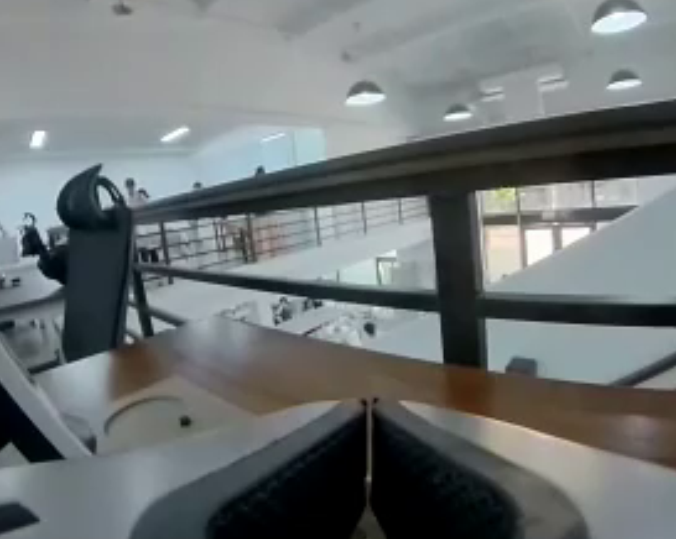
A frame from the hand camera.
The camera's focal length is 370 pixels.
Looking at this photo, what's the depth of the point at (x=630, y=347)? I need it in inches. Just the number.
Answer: 58.0
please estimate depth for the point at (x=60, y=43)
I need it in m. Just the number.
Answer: 3.105
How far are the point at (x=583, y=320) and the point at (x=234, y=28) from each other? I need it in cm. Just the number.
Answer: 537.9
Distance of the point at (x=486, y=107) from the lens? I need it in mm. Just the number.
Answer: 5534
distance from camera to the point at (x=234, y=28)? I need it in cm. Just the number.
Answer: 431.5
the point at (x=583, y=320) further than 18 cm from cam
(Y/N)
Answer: Y
